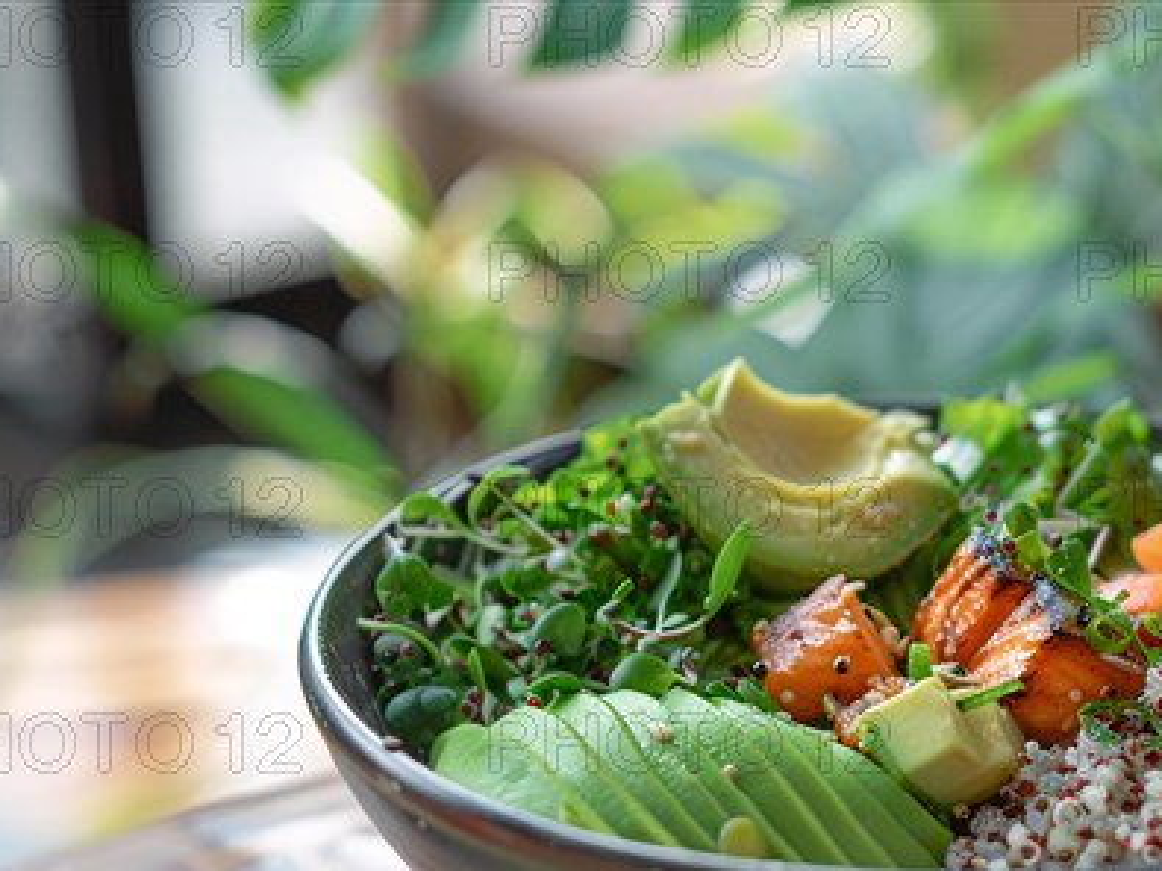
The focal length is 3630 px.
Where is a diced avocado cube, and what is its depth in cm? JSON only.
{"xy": [942, 742], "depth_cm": 56.3}
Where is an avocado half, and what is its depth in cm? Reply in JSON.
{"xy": [798, 478], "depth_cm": 65.0}
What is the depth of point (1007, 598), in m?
0.60
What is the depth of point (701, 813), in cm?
55.8
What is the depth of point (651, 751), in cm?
56.5
